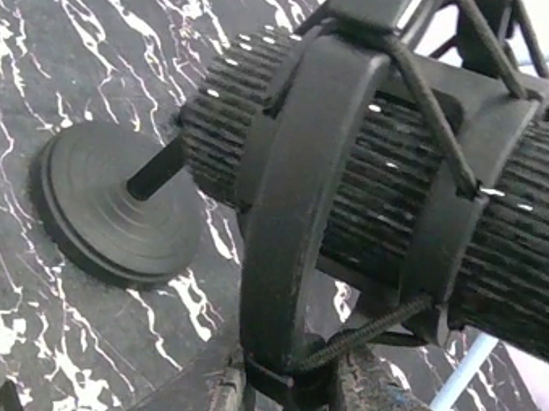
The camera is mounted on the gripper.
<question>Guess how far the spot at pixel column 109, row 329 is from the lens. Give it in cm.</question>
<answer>approx. 39.0 cm</answer>
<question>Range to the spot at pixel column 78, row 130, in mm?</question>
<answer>approx. 430 mm</answer>
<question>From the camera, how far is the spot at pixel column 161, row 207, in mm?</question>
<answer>approx. 436 mm</answer>
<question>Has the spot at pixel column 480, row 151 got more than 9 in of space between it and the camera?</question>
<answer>no</answer>
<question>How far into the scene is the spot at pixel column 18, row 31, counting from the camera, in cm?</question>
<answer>approx. 46.0 cm</answer>
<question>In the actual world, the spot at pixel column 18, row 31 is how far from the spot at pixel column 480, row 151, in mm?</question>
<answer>approx. 411 mm</answer>
